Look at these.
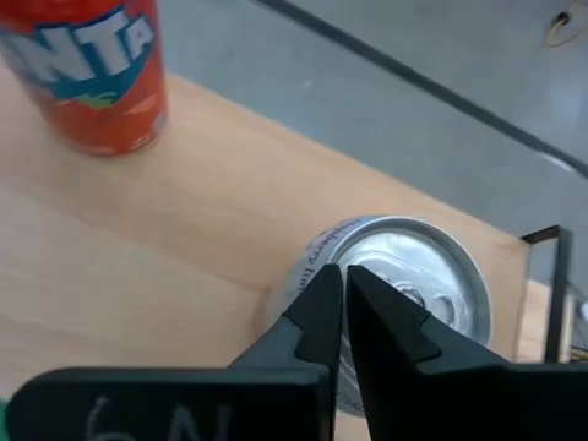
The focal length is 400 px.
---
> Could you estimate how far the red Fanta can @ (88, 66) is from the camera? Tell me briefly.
Maybe 6 inches.
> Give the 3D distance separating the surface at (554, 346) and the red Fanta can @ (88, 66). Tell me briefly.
Straight line: 11 inches.
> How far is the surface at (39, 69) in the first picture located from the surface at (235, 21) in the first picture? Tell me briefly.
Roughly 58 inches in a straight line.
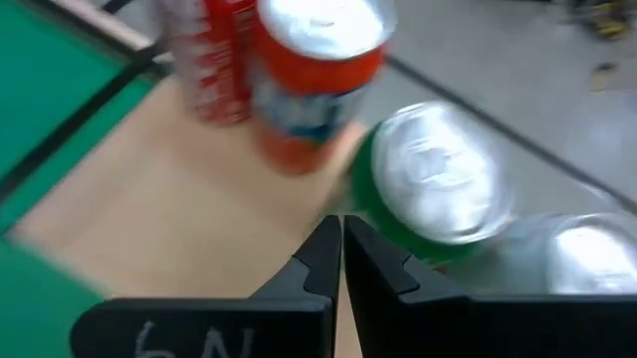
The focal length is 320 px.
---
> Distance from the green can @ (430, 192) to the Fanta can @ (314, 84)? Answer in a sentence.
The distance is about 3 inches.
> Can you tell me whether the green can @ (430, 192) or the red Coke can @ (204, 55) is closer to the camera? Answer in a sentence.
The green can is closer.
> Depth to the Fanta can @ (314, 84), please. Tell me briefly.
Around 5 inches.
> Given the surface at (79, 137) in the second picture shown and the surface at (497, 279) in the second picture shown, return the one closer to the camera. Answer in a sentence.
The surface at (497, 279) in the second picture shown is nearer the lens.
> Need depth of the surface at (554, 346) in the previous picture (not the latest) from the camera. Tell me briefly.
Approximately 9 inches.
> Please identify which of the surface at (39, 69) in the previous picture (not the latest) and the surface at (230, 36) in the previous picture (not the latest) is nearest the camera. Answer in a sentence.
The surface at (39, 69) in the previous picture (not the latest) is in front.
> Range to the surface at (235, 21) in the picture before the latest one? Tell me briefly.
Somewhere near 58 inches.
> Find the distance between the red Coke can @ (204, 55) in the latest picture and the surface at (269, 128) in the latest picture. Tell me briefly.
Best guess: 2 inches.
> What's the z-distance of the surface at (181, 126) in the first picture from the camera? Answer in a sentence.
It's 10 inches away.
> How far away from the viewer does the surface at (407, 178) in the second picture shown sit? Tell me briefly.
Close to 4 inches.
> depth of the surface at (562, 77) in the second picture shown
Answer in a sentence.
Its depth is about 72 inches.
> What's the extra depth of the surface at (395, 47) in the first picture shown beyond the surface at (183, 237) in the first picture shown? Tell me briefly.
55 inches more distance.
